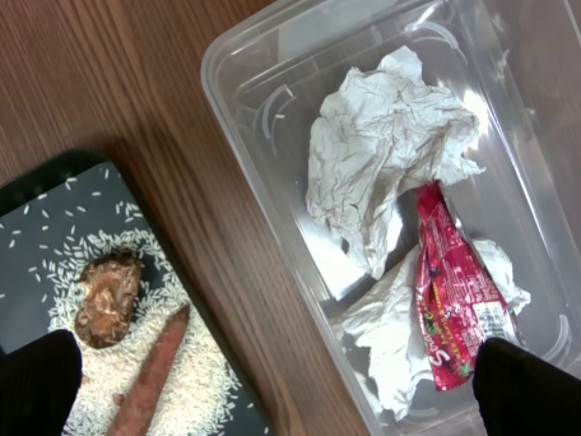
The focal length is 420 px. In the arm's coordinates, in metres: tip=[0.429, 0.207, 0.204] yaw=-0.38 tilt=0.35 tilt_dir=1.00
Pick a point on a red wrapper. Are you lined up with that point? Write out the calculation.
Red wrapper: pixel (463, 312)
Spot straight below the gripper: (258, 220)
Error right in the picture ≈ 0.135 m
Error up in the picture ≈ -0.055 m
Picture right, in the arm's axes = (cos(yaw), sin(yaw)) = (cos(-0.38), sin(-0.38)) = (0.929, -0.371)
Picture up, in the arm's axes = (-sin(yaw), cos(yaw)) = (0.371, 0.929)
Move = error right · picture right + error up · picture up = 0.135 · (0.929, -0.371) + (-0.055) · (0.371, 0.929) = (0.105, -0.101) m
New position = tip + move = (0.429, 0.207) + (0.105, -0.101) = (0.534, 0.106) m
Length of the move = √(0.105² + (-0.101)²) = 0.146 m
Lined up (within 0.02 m)? 0.146 ≥ 0.02, so no
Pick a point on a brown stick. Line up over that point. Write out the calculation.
Brown stick: pixel (134, 416)
Spot straight below the gripper: (258, 220)
Error right in the picture ≈ -0.087 m
Error up in the picture ≈ -0.134 m
Picture right, in the arm's axes = (cos(yaw), sin(yaw)) = (cos(-0.38), sin(-0.38)) = (0.929, -0.371)
Picture up, in the arm's axes = (-sin(yaw), cos(yaw)) = (0.371, 0.929)
Move = error right · picture right + error up · picture up = -0.087 · (0.929, -0.371) + (-0.134) · (0.371, 0.929) = (-0.131, -0.092) m
New position = tip + move = (0.429, 0.207) + (-0.131, -0.092) = (0.298, 0.115) m
Length of the move = √((-0.131)² + (-0.092)²) = 0.160 m
Lined up before moving (within 0.02 m)? 0.160 ≥ 0.02, so no
